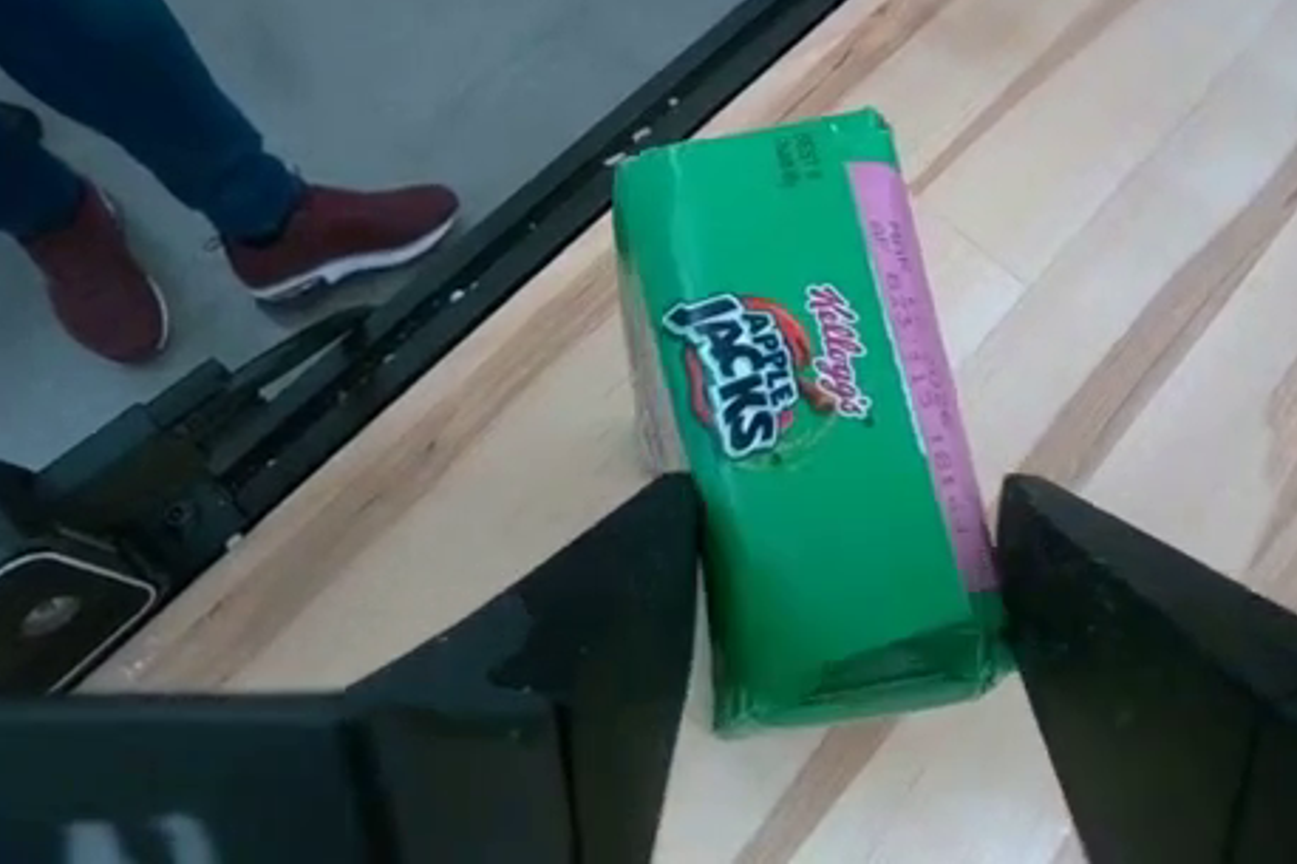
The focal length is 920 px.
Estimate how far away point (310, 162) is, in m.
1.154
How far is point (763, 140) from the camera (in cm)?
11.4
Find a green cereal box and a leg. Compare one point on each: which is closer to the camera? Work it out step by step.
Green cereal box: at (794, 381), depth ≈ 10.4 cm
Leg: at (94, 69), depth ≈ 77.5 cm
Comparison: 10.4 < 77.5
Answer: green cereal box
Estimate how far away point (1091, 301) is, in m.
0.252
